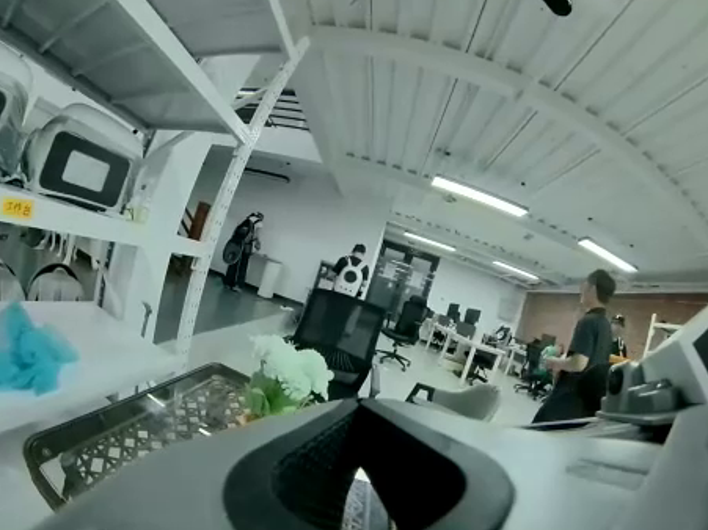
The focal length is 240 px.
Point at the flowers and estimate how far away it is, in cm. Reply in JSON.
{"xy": [291, 370], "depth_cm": 33.7}
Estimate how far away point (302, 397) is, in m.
0.331
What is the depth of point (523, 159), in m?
2.071
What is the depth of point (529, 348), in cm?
414.9
